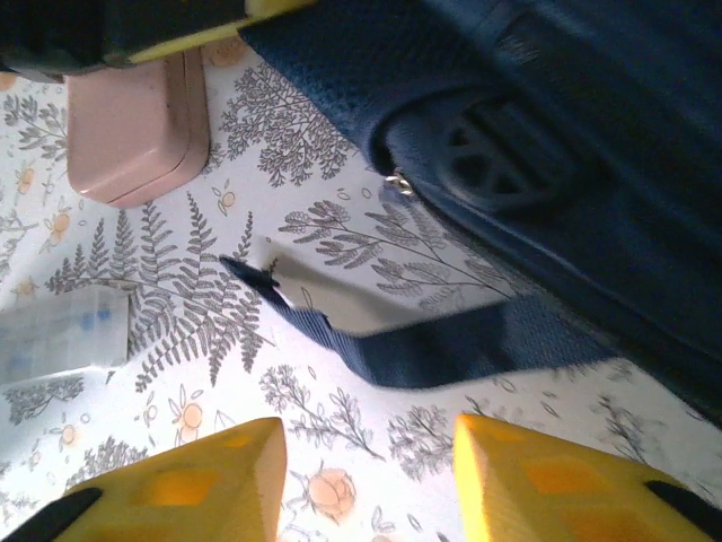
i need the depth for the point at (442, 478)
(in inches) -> about 5.7in
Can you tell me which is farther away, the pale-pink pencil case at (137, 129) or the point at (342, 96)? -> the pale-pink pencil case at (137, 129)
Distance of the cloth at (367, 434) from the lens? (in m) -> about 0.159m
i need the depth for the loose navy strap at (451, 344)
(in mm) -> about 149mm
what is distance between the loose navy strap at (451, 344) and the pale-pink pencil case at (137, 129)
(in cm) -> about 17.3cm
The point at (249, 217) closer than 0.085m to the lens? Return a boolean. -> false
